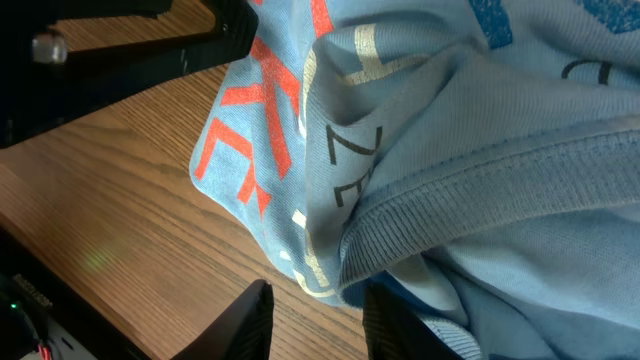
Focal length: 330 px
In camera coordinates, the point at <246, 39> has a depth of 11 cm.
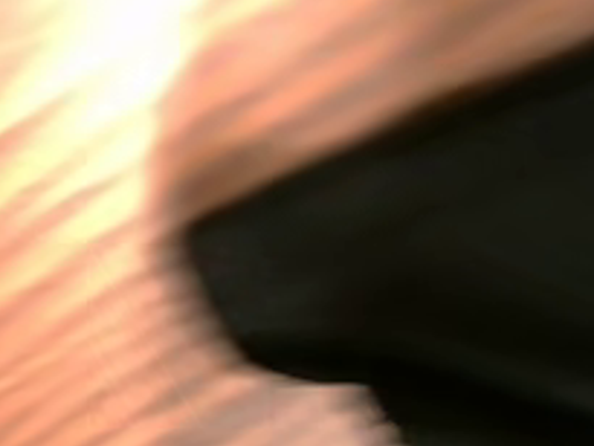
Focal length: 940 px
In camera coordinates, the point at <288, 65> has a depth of 16 cm.
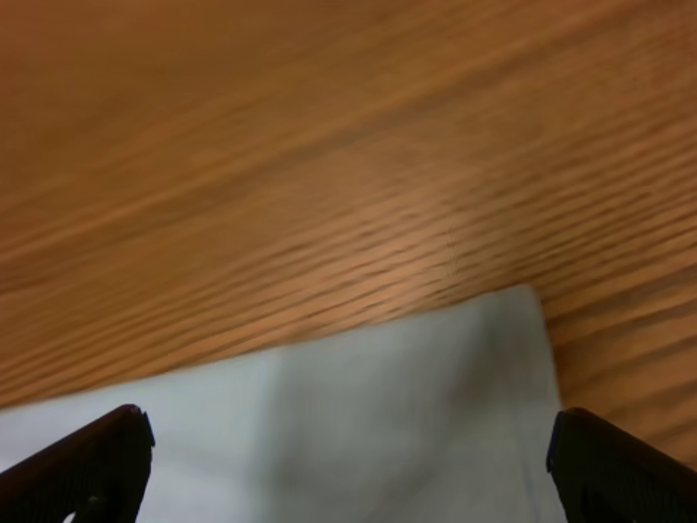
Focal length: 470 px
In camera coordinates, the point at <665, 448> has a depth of 13 cm.
